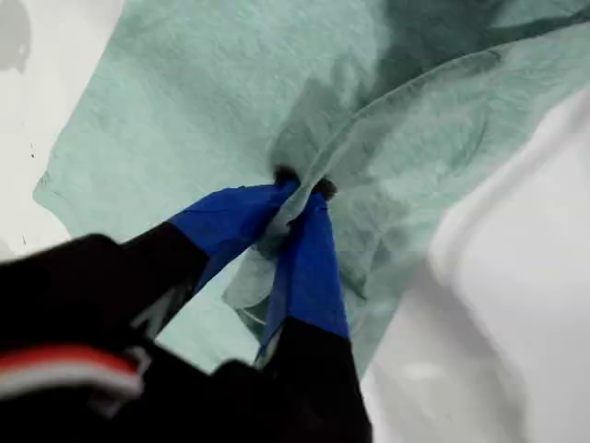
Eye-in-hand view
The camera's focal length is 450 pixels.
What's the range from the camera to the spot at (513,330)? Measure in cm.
20.3
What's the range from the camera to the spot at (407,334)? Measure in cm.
22.2
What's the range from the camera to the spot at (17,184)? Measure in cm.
34.4
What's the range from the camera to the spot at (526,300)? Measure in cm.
19.7
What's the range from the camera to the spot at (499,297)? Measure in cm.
20.1
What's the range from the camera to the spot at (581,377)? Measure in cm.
19.5
